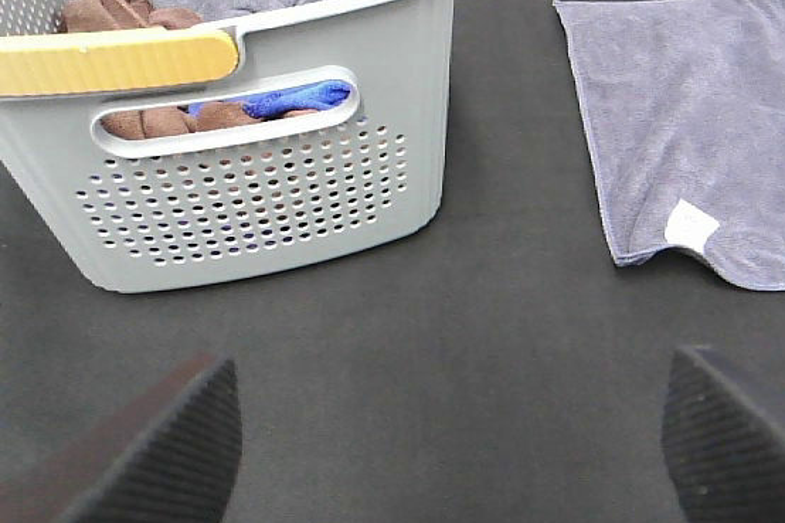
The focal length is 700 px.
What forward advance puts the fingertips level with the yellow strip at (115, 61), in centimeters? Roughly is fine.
Around 19 cm
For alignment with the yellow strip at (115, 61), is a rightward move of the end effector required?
No
